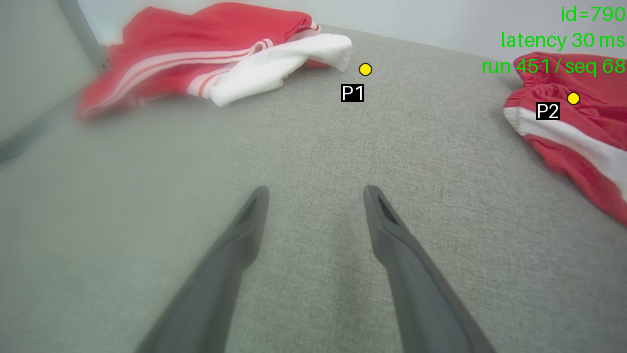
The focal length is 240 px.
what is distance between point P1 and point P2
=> 17 cm
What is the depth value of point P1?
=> 24 cm
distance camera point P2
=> 17 cm
